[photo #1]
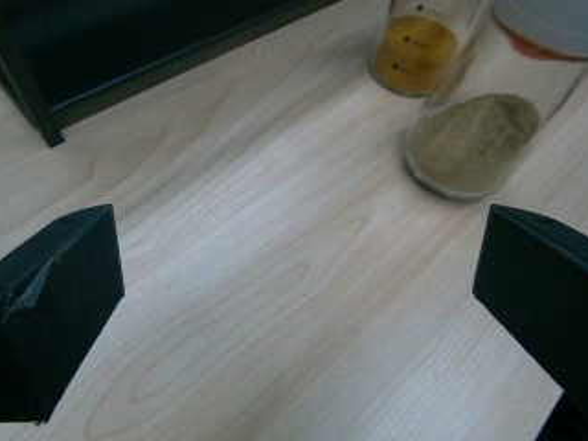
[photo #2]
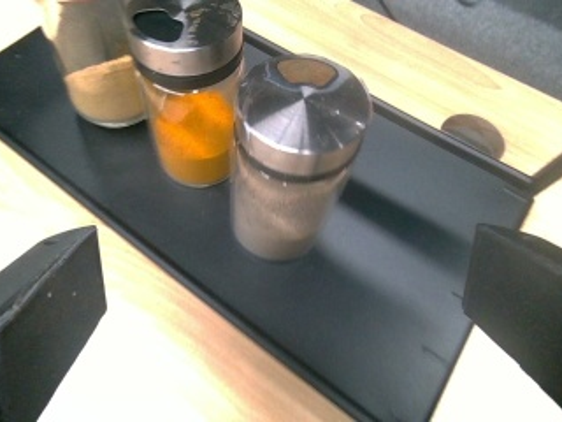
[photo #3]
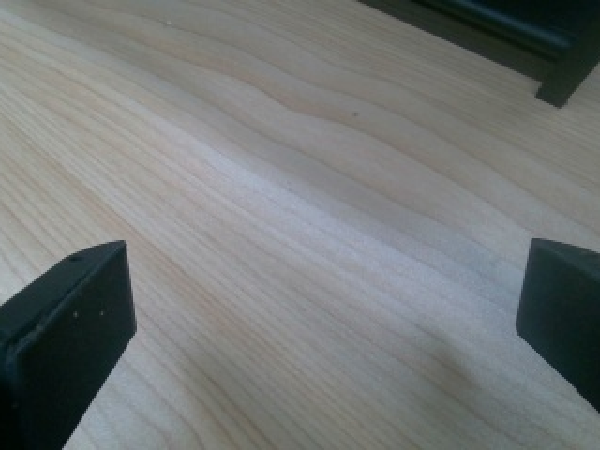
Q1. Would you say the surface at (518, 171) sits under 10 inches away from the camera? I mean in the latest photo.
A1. yes

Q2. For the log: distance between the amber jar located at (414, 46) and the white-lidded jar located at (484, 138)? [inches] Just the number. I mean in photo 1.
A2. 4.3

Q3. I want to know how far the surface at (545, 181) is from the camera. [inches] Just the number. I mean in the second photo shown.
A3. 11.4

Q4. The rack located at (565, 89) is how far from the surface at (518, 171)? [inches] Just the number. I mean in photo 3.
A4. 1.6

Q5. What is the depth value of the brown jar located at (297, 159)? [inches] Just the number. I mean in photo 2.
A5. 6.6

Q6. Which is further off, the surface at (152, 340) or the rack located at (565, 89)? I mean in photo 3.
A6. rack located at (565, 89)

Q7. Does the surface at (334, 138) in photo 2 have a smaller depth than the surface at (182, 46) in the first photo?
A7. yes

